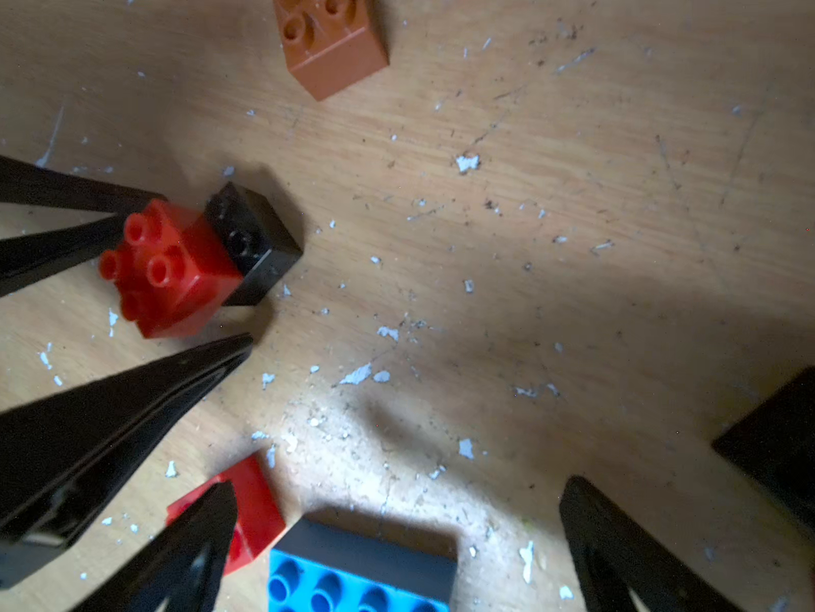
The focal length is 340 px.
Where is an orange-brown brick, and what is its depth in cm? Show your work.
Location: (330, 36)
Edge pixels: (284, 53), (378, 32)
Size in the image = sqrt((378 - 284)**2 + (53 - 32)**2) = 96 px
Real size ~ 3.3 cm
Distance from the camera = focal length * real size / size in the image = 340 * 3.3 / 96 = 11.7 cm
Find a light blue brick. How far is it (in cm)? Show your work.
Location: (334, 570)
Edge pixels: (270, 565), (456, 565)
Size in the image = 456 - 270 = 186 px
Real size ~ 6.4 cm
Distance from the camera = focal length * real size / size in the image = 340 * 6.4 / 186 = 11.7 cm
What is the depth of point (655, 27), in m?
0.101
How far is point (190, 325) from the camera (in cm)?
13.0
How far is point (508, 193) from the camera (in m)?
0.114
